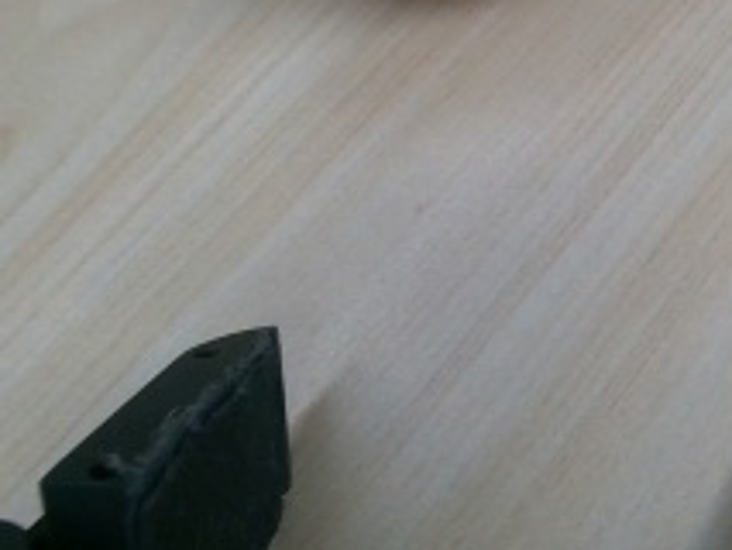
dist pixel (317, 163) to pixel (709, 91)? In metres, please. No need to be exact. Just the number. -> 0.07
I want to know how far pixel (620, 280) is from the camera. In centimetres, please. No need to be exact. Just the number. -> 11
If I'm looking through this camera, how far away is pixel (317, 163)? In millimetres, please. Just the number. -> 130
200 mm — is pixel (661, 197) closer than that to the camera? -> yes
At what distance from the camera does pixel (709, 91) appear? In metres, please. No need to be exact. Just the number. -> 0.12
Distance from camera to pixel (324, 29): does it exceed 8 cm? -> yes
